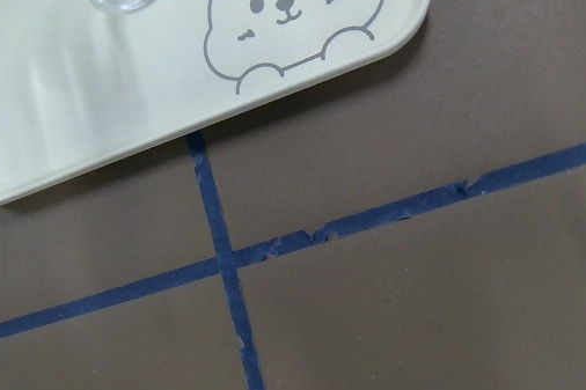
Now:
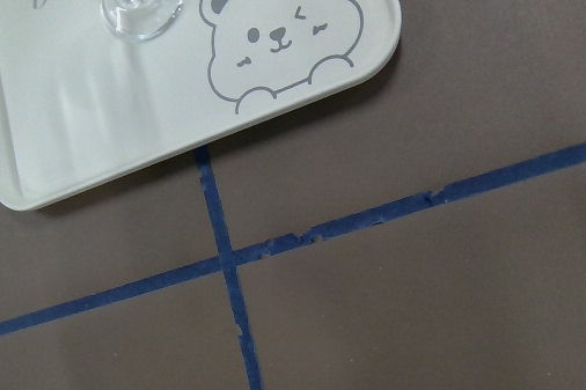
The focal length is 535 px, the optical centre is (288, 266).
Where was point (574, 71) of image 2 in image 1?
out of view
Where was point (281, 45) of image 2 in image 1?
[290, 16]
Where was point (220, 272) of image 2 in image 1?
[218, 275]
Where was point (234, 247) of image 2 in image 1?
[234, 246]
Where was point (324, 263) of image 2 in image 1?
[341, 264]
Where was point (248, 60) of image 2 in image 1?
[251, 33]
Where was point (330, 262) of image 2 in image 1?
[347, 263]
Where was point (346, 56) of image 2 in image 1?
[366, 27]
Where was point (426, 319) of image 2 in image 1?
[461, 329]
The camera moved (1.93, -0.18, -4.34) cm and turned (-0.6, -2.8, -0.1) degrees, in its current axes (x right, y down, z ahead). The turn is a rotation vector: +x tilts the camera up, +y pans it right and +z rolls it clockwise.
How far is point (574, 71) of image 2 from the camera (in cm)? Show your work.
In image 1: out of view, so can't triangulate
Estimated depth ≈ 27.7 cm
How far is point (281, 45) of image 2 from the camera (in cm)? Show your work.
In image 1: (290, 16)
Lens distortion: small
Without the rotation = (290, 16) rotated by (0.6, 2.8, 0.1) degrees = (317, 9)
Disparity in x = 317 - 281 = 36 px
Pixels from centre = 317 - 288 = 29 px
Depth = (focal length * move right - pixels from centre * move ahead) / disparity = (535 * 1.93 - 29 * (-4.34)) / 36 = (1032.55 - (-125.86)) / 36 = 1158.41 / 36 = 32.2 cm
